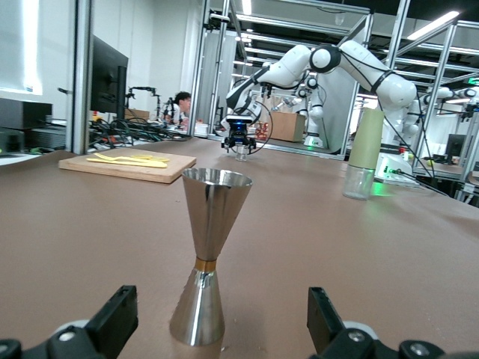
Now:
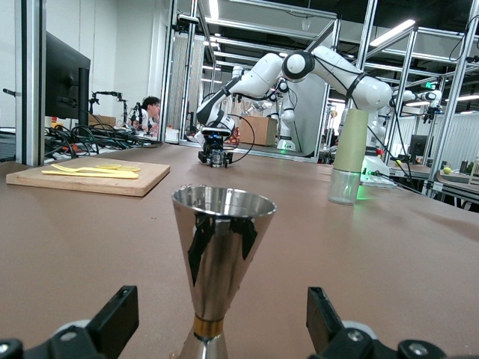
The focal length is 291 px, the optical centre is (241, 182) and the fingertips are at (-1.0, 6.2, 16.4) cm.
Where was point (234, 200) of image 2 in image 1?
[226, 178]
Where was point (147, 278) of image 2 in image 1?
[168, 245]
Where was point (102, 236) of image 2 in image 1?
[134, 213]
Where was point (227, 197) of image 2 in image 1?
[221, 175]
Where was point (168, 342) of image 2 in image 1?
[181, 285]
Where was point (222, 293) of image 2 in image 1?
[214, 239]
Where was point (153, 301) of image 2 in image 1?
[172, 261]
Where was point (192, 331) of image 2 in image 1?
[195, 269]
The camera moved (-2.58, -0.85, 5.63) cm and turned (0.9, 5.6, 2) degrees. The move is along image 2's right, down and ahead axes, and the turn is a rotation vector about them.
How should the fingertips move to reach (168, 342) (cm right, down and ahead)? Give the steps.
In image 1: (181, 285)
Lens distortion: small
Corrected for the turn = (181, 285) rotated by (-0.9, -5.6, -2) degrees = (154, 295)
Disparity in y = 295 - 342 = -47 px
Pixels from centre = 295 - 182 = 113 px
Depth = (focal length * move down - pixels from centre * move ahead) / disparity = (291 * (-0.85) - 113 * 5.63) / (-47) = (-247.35 - 636.19) / (-47) = -883.54 / (-47) = 18.8 cm
Right of the camera = (x - centre x) * depth / focal length = (168 - 241) * 18.8 / 291 = -4.7 cm
Down from the camera = (y - centre y) * depth / focal length = (342 - 182) * 18.8 / 291 = 10.3 cm
From the fingertips = (right, down, depth) - fingertips = (-4.7, 10.3, 18.8) - (-1.0, 6.2, 16.4) = (-3.7, 4.1, 2.4) cm
Between the fingers? no
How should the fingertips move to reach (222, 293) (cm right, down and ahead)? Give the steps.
In image 1: (214, 239)
Lens distortion: small
Corrected for the turn = (214, 239) rotated by (-0.9, -5.6, -2) degrees = (187, 246)
Disparity in y = 246 - 293 = -47 px
Pixels from centre = 246 - 182 = 64 px
Depth = (focal length * move down - pixels from centre * move ahead) / disparity = (291 * (-0.85) - 64 * 5.63) / (-47) = (-247.35 - 360.32) / (-47) = -607.67 / (-47) = 12.9 cm
Right of the camera = (x - centre x) * depth / focal length = (222 - 241) * 12.9 / 291 = -0.8 cm
Down from the camera = (y - centre y) * depth / focal length = (293 - 182) * 12.9 / 291 = 4.9 cm
From the fingertips = (right, down, depth) - fingertips = (-0.8, 4.9, 12.9) - (-1.0, 6.2, 16.4) = (0.2, -1.3, -3.5) cm
Between the fingers? maybe
